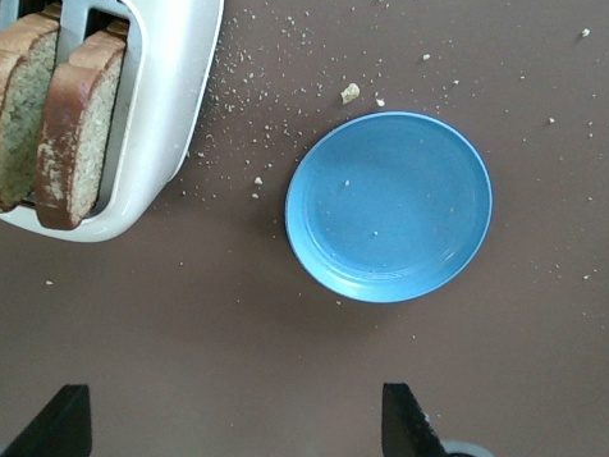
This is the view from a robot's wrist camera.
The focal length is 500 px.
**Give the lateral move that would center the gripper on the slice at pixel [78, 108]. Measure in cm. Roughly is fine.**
8 cm left

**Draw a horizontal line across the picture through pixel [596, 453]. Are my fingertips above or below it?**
above

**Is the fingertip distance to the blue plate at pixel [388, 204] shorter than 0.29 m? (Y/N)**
N

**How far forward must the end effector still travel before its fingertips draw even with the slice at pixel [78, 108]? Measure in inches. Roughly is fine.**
3 in

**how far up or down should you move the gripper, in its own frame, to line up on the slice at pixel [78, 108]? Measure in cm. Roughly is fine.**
10 cm up

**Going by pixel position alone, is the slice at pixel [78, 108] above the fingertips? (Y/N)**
Y

